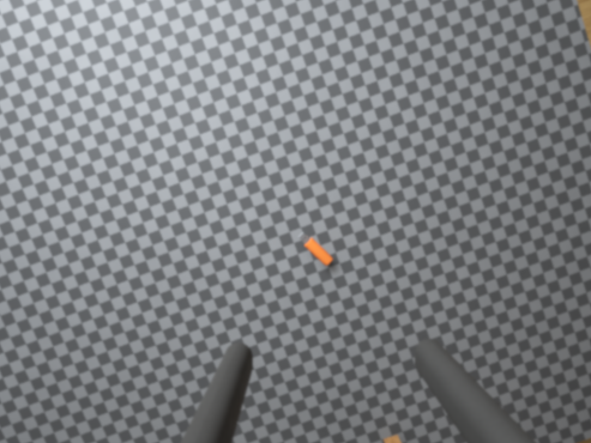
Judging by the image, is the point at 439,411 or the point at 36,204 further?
the point at 439,411

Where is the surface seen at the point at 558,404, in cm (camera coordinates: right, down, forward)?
(33.7, 23.5, 39.3)

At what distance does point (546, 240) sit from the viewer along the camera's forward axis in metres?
0.38

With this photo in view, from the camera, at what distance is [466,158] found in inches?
14.58

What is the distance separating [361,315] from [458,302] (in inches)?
4.83

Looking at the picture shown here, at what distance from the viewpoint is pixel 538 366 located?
0.39 m

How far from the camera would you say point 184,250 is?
370 mm

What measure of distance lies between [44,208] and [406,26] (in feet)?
1.57

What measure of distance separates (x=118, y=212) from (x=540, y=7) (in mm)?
556

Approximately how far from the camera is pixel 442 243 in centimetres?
37.6

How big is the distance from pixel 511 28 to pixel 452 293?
32.5 cm

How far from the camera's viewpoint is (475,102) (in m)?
0.37

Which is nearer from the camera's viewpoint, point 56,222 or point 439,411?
point 56,222

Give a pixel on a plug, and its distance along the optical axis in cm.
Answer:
(315, 249), 36.0 cm

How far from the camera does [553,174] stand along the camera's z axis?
1.227 feet

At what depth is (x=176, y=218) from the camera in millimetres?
367

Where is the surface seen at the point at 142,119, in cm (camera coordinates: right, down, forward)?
(-18.1, -12.0, 35.8)
